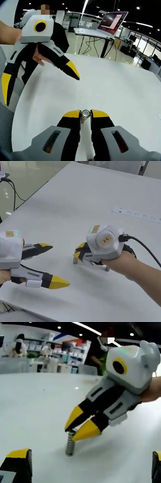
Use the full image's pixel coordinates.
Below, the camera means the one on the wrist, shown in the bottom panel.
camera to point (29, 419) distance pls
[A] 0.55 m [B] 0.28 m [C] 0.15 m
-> [B]
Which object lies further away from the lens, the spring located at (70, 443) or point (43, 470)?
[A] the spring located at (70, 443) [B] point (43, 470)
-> [A]
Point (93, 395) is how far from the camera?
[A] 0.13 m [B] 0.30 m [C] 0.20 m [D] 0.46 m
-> [C]
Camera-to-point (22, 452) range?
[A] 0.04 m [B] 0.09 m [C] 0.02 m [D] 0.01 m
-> [B]
